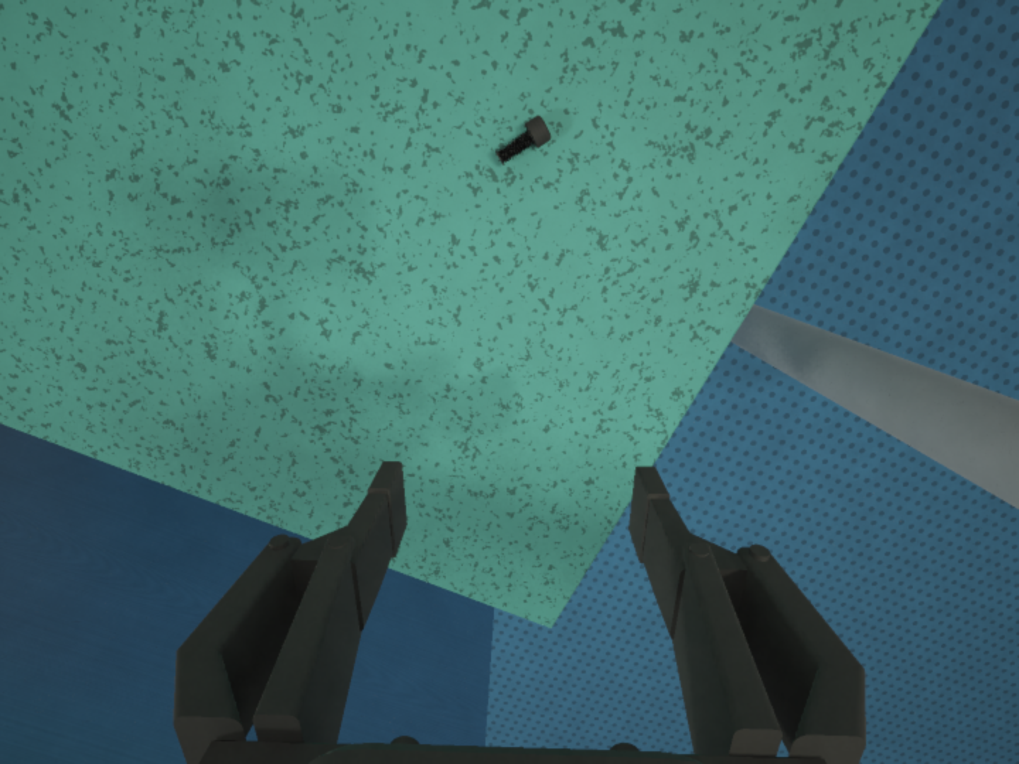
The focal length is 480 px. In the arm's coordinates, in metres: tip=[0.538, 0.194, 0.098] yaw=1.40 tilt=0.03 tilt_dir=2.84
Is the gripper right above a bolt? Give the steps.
Bolt: pixel (525, 139)
Where the gripper would land: (518, 355)
Gap right in the picture: about 0.002 m
Gap up in the picture: about 0.136 m
Picture right, in the arm's axes = (cos(yaw), sin(yaw)) = (cos(1.40), sin(1.40)) = (0.170, 0.985)
Picture up, in the arm's axes = (-sin(yaw), cos(yaw)) = (-0.985, 0.170)
Move = gap right * picture right + gap up * picture up = 0.002 * (0.170, 0.985) + 0.136 * (-0.985, 0.170) = (-0.134, 0.025) m
Target = tip + move = (0.538, 0.194) + (-0.134, 0.025) = (0.404, 0.219) m
Distance to move = sqrt((-0.134)^2 + 0.025^2) = 0.136 m
Lined up (within 0.02 m)? 0.136 >= 0.02, so no
